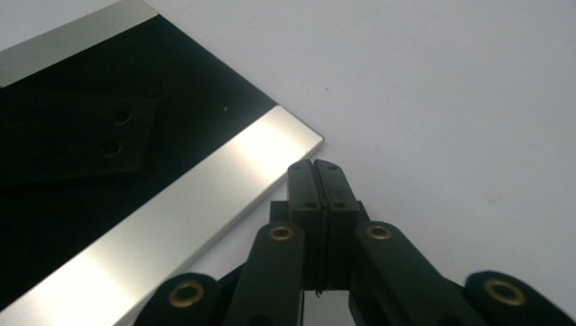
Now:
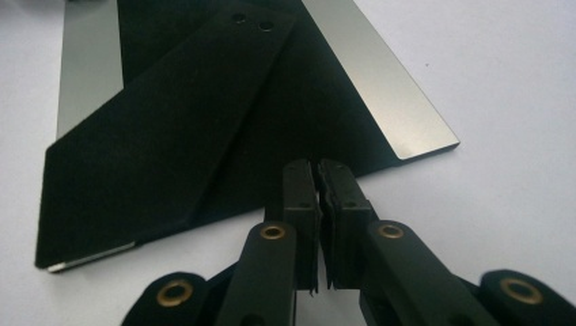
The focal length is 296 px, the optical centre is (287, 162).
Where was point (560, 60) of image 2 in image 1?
[452, 85]
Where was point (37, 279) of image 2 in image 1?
out of view
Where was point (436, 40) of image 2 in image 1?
[341, 63]
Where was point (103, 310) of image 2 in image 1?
out of view
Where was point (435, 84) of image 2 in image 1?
[331, 108]
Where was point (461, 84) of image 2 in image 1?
[356, 108]
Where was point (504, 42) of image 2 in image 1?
[405, 67]
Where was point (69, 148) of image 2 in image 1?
out of view
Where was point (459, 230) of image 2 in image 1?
hidden
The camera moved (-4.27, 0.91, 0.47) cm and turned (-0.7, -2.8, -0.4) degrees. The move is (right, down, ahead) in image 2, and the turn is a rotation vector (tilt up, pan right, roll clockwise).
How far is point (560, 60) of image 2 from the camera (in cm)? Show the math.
Match in image 1: (452, 85)
Lens distortion: small
Corrected for the turn = (452, 85) rotated by (0.7, 2.8, 0.4) degrees = (473, 80)
Shift in x = 473 - 560 = -87 px
Pixels from centre = 473 - 287 = 186 px
Depth = (focal length * move right - pixels from centre * move ahead) / shift = (296 * (-4.27) - 186 * 0.47) / (-87) = (-1263.92 - 87.42) / (-87) = -1351.34 / (-87) = 15.5 cm
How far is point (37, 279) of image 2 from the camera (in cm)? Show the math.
Match in image 1: out of view, so can't triangulate
Depth by eye ~ 10.0 cm
